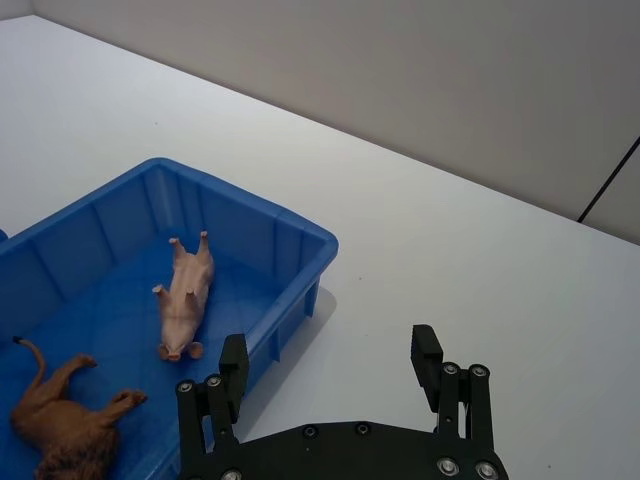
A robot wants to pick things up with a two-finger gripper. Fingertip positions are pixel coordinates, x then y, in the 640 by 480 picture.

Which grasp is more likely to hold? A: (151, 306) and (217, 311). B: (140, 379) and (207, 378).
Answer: A

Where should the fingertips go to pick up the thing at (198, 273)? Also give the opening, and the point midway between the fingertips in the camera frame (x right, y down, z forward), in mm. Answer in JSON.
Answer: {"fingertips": [[150, 305], [220, 309]], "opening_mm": 50, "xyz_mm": [-96, 49, 288]}

